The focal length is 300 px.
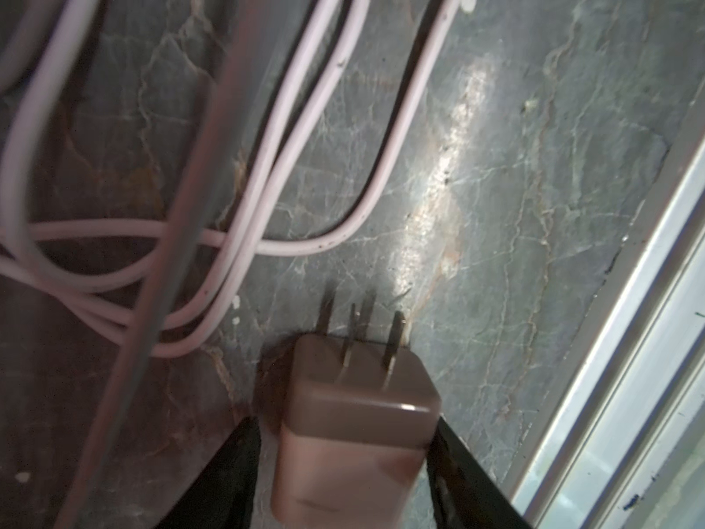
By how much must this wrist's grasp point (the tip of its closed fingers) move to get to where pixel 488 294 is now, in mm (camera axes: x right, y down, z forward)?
(49, -40, 6)

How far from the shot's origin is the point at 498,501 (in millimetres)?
64

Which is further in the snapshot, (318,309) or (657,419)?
(657,419)

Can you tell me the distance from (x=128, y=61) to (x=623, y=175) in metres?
0.144

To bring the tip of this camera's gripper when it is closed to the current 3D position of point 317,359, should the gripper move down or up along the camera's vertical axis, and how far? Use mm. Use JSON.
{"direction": "up", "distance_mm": 24}

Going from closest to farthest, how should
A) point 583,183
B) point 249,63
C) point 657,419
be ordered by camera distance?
point 249,63
point 583,183
point 657,419

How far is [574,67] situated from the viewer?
0.086 m

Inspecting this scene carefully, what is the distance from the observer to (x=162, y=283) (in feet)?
0.282

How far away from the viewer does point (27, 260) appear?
0.073 meters

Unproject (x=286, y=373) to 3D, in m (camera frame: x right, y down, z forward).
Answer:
(-0.022, 0.034, 0.099)

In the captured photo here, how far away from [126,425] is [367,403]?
84 mm

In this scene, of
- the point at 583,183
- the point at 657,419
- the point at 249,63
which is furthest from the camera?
the point at 657,419

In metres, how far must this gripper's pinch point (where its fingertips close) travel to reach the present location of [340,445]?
0.017

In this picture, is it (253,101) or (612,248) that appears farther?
(612,248)

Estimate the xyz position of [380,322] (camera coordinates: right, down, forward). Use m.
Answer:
(0.009, 0.018, 0.099)

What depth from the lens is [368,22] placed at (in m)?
0.077

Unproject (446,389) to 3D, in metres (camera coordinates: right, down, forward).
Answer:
(0.034, 0.042, 0.109)

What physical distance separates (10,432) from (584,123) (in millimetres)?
202

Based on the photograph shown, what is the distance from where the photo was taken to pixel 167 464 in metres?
0.103

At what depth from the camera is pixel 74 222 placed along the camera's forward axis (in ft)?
0.253

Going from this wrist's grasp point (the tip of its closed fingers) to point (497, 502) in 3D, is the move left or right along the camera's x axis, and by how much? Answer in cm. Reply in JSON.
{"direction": "right", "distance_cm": 3.4}

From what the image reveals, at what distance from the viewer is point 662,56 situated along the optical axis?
3.49 inches

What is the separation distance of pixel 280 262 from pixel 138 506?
0.334ft

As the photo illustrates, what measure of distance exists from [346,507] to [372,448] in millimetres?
20

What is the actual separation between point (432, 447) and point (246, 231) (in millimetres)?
81

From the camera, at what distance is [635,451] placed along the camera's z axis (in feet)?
0.416
